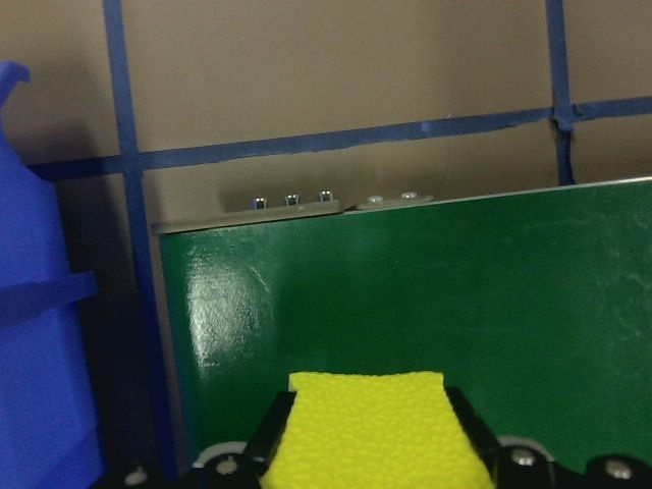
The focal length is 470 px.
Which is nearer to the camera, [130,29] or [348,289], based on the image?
[348,289]

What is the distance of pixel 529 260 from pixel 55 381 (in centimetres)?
21.9

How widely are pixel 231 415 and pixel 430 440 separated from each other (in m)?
0.102

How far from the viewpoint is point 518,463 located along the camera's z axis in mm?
107

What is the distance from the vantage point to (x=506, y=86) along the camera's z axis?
0.859ft

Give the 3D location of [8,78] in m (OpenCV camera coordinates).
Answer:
(-0.172, -0.089, 0.252)

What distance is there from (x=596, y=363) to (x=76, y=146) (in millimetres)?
282

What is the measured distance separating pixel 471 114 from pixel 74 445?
0.877ft

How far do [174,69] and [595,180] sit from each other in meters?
0.243

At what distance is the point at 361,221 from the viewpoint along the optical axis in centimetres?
19.4

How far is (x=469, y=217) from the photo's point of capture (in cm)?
19.5

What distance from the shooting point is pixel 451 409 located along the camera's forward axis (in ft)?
0.446

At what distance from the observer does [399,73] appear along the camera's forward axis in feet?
0.857

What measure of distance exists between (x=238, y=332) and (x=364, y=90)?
150 millimetres

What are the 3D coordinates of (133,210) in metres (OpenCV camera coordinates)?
(-0.110, -0.019, 0.264)

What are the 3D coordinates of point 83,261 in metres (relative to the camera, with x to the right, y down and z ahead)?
(-0.139, 0.009, 0.265)

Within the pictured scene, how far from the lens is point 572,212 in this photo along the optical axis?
0.196m

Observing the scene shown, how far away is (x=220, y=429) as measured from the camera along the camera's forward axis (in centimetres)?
19.9

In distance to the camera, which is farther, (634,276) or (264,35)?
(264,35)

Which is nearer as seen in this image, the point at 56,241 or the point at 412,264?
the point at 412,264

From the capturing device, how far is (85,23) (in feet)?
0.850
